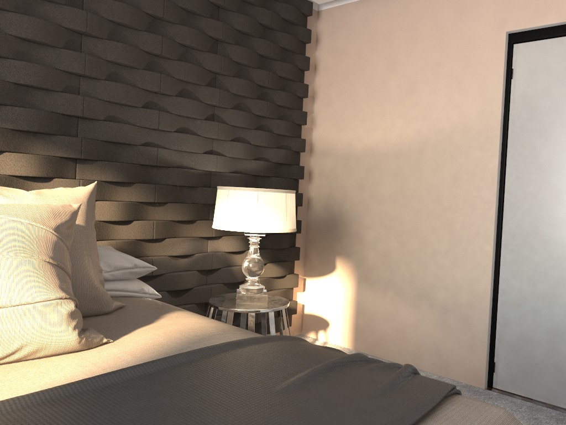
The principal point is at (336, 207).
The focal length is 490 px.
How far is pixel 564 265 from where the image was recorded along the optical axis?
2657mm

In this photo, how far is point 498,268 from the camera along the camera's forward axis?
2.87 meters

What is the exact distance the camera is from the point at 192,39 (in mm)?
2762

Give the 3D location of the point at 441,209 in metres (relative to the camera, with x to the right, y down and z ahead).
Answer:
(0.66, 0.01, 3.06)

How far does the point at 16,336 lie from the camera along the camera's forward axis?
119 cm

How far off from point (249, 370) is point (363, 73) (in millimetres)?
2653

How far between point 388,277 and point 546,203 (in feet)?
3.68

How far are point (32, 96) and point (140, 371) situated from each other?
5.31 ft

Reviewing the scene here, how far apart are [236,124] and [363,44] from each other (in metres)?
1.11

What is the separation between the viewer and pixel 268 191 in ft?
8.27

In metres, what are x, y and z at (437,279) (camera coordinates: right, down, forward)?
(0.64, 0.45, 3.07)

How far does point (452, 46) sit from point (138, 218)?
2.12 m

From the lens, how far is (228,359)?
4.20 ft

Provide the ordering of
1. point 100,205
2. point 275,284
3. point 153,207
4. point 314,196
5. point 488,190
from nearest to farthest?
point 100,205 < point 153,207 < point 488,190 < point 275,284 < point 314,196

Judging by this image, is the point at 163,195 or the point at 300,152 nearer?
the point at 163,195

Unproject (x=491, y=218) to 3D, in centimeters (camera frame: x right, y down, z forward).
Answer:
(91, 6, 286)

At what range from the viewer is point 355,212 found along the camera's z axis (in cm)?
348

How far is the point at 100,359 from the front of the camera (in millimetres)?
1277

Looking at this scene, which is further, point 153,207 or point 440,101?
point 440,101

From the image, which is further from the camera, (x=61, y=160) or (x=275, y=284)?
(x=275, y=284)

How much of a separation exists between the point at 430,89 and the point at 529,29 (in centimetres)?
66

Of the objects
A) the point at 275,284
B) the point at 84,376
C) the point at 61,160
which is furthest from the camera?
the point at 275,284

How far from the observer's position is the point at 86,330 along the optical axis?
4.50 feet
